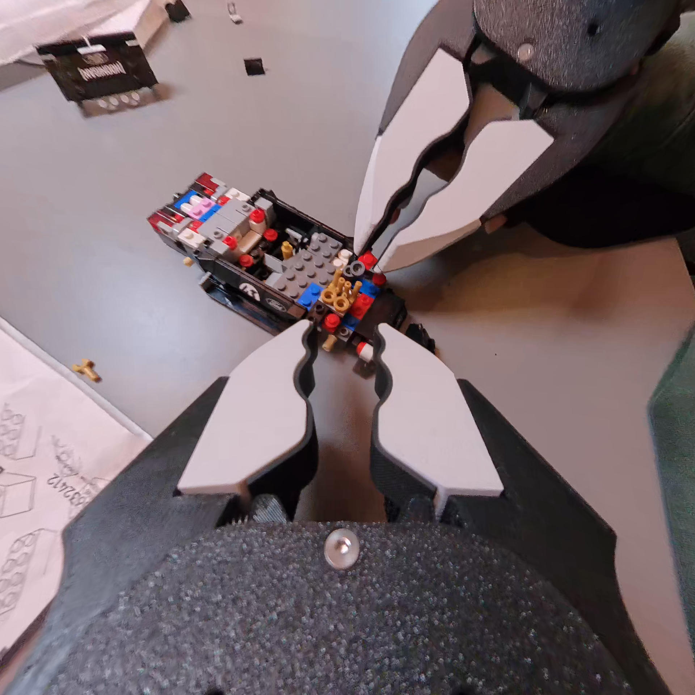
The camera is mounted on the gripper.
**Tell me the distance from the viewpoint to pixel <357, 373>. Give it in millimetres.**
Close to 167 mm.

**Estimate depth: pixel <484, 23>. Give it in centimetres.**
Looks like 12.0 cm.

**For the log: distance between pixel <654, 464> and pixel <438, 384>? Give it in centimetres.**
Around 16.8 cm.

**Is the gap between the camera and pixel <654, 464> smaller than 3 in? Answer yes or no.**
No

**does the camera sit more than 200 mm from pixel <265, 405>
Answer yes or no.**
No

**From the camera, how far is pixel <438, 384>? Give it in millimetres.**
It's roughly 91 mm from the lens.

